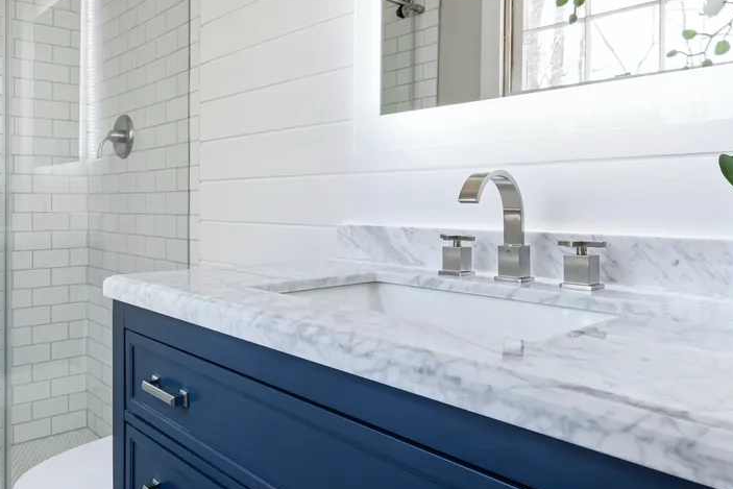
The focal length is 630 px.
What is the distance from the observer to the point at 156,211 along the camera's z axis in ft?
7.22

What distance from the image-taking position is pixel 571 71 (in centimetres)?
122

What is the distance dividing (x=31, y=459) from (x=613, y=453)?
2064mm

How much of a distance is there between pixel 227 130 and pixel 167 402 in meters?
1.11

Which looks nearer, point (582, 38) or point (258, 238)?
point (582, 38)

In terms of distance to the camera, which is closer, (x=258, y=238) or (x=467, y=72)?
(x=467, y=72)

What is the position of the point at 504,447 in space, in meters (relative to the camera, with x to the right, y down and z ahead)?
(0.11, 0.17, 0.57)

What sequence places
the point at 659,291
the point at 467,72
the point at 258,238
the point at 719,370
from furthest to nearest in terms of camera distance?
the point at 258,238
the point at 467,72
the point at 659,291
the point at 719,370

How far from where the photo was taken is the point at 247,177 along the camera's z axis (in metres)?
1.86

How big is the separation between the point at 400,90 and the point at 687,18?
57cm

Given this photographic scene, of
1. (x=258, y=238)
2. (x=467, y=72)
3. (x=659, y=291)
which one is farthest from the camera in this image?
(x=258, y=238)

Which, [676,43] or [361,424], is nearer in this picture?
[361,424]

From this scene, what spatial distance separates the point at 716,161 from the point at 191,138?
1613 mm

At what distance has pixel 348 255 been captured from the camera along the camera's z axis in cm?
152

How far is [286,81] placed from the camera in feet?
5.60

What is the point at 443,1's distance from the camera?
1.42 meters

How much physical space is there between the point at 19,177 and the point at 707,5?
1.93 metres

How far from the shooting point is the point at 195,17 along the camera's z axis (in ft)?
6.93

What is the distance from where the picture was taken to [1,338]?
195 cm

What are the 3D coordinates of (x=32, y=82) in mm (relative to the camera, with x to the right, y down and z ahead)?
(-1145, -554, 1969)

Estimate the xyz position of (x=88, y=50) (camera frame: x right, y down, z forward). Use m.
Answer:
(-1.01, -0.70, 2.10)

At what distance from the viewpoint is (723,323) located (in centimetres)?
88

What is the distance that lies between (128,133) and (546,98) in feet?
5.12
